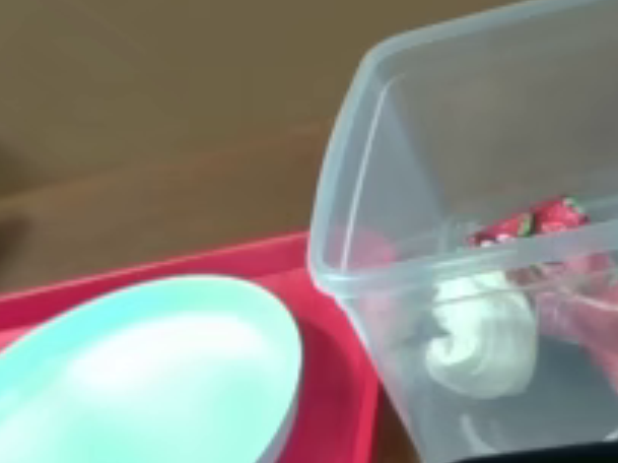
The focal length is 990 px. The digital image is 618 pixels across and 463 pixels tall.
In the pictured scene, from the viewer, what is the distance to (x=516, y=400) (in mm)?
312

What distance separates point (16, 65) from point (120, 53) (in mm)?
75

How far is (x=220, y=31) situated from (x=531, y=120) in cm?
25.7

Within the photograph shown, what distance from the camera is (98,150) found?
0.687 metres

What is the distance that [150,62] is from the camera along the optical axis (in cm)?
64.1

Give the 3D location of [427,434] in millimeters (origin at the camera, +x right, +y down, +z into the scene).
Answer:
(39, 65, 328)

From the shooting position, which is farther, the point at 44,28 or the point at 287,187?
the point at 44,28

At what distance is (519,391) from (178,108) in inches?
15.86

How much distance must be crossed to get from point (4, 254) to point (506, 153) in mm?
349

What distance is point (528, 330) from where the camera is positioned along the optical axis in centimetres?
29.0

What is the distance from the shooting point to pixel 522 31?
1.323 feet

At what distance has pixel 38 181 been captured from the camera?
71.1 centimetres

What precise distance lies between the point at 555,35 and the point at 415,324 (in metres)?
0.166

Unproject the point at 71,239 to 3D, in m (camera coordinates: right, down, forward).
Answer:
(-0.145, 0.003, 0.625)

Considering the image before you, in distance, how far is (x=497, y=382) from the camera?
303 millimetres

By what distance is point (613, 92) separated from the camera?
0.417 metres

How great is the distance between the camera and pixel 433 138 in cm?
43.3

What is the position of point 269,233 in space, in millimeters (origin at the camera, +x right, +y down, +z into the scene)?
(-20, 0, 542)

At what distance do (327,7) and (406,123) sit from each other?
0.665 feet
